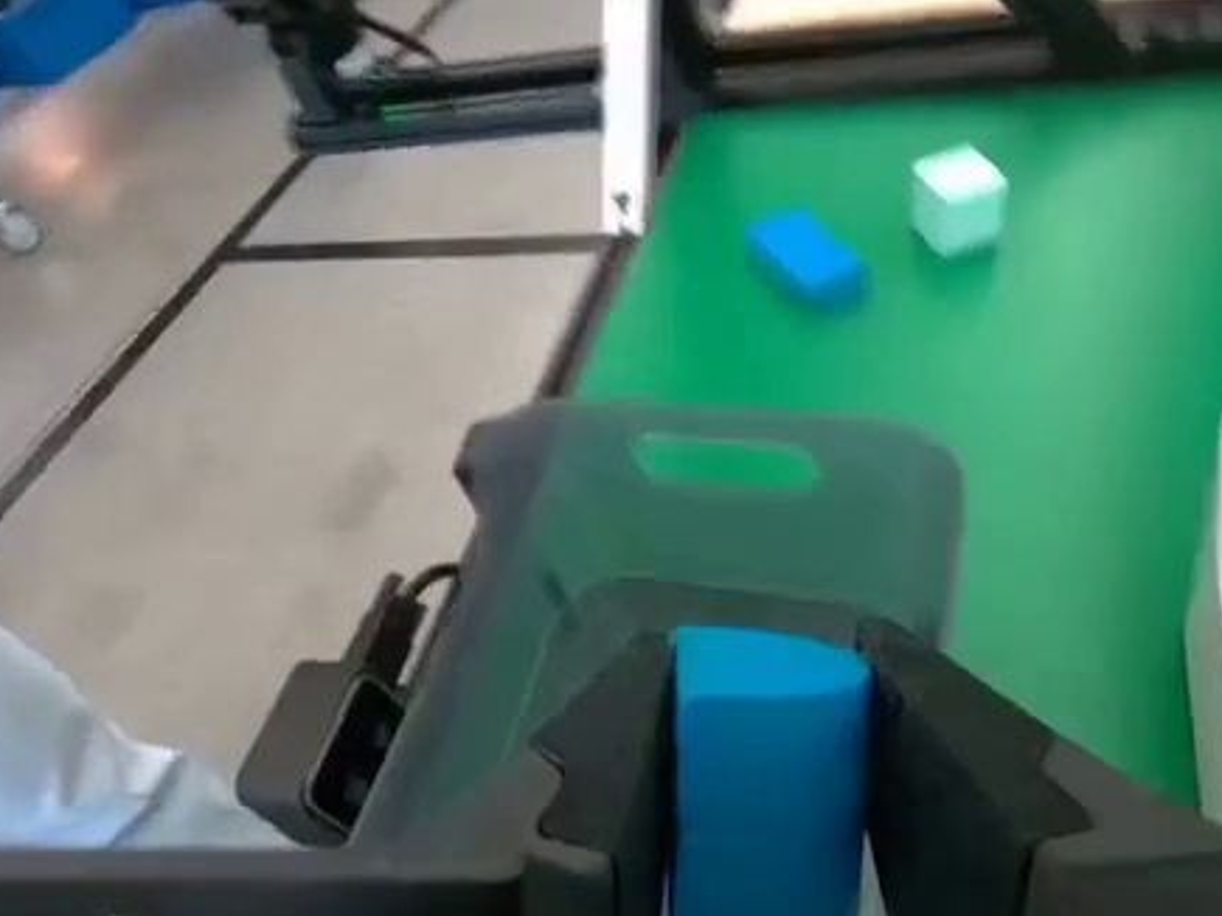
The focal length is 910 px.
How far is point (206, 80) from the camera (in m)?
3.09
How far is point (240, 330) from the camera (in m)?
2.04
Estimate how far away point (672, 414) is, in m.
0.27
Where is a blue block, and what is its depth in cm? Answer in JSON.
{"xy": [807, 262], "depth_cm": 39.5}
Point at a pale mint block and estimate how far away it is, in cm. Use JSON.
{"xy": [956, 181], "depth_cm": 38.6}
